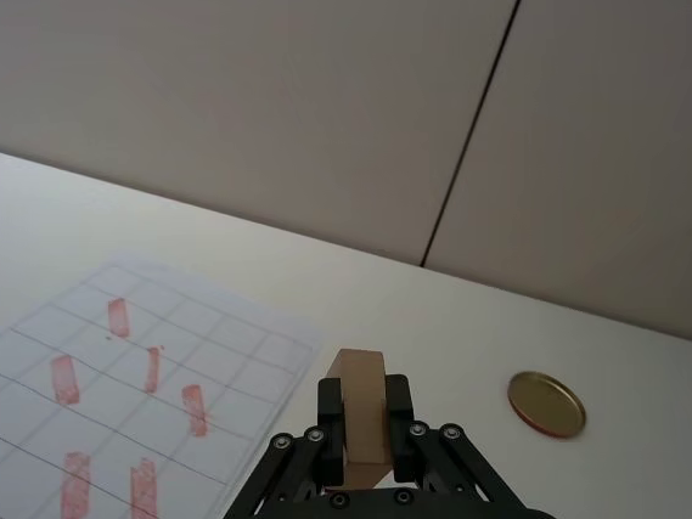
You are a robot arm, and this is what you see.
Quick check: how far is the stamp at (359, 419) from the point at (142, 29), in centimeters? Answer in a sentence. -> As the crow flies, the stamp at (359, 419) to the point at (142, 29) is 42.6 cm.
Quick one: depth of the stamp at (359, 419), in centimeters? Answer in a sentence. -> Measured from the camera, the stamp at (359, 419) is 15.9 cm away.
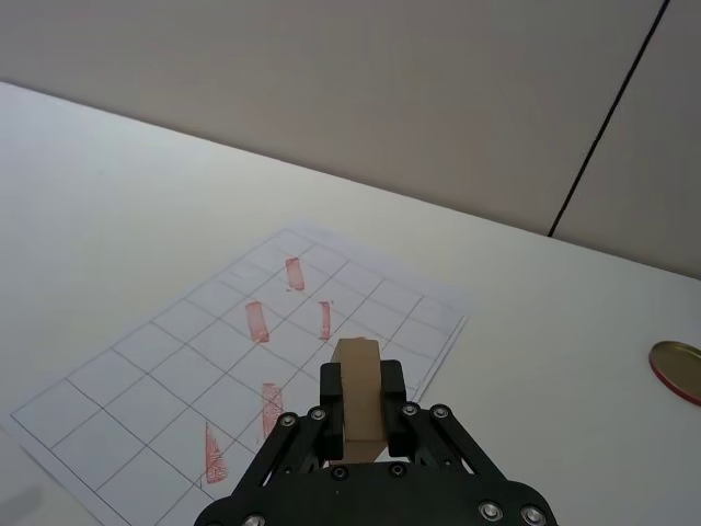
Quick check: how far is the stamp at (358, 374) from the point at (41, 86), in centimeters? Answer in a sentence. -> As the crow flies, the stamp at (358, 374) to the point at (41, 86) is 68.4 cm.
Quick one: depth of the stamp at (358, 374), in centimeters? Answer in a sentence. -> Measured from the camera, the stamp at (358, 374) is 16.8 cm away.
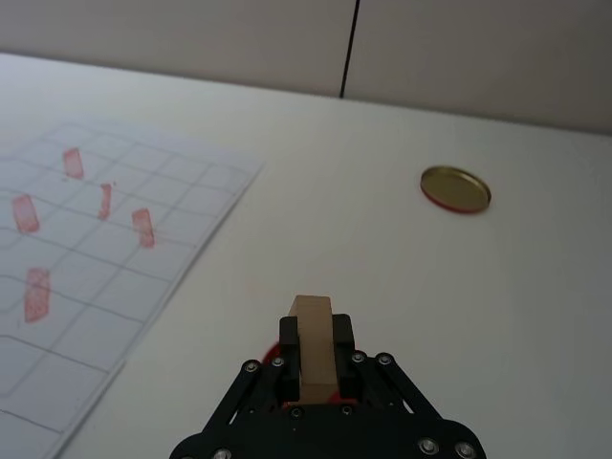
Quick check: how far is the point at (460, 70) from the stamp at (312, 330), in centimeters? Answer in a sentence. -> As the crow flies, the point at (460, 70) to the stamp at (312, 330) is 40.0 cm.
Quick one: depth of the point at (343, 70), in centimeters? Answer in a sentence. -> Measured from the camera, the point at (343, 70) is 44.8 cm away.
